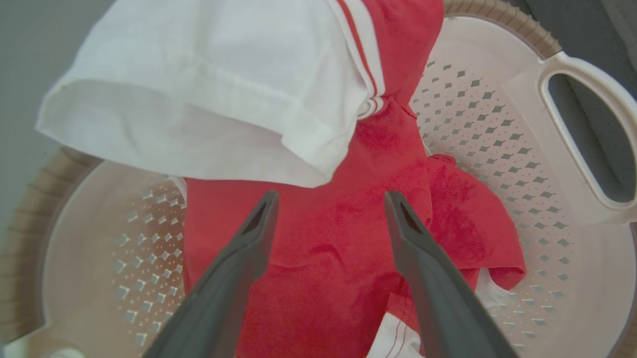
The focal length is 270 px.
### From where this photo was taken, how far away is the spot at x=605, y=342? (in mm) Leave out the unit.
122

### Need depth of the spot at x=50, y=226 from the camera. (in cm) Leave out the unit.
10.3

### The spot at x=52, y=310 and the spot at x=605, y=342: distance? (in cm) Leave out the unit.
26.6

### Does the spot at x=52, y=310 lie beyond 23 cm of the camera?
no

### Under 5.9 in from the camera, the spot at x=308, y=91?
yes

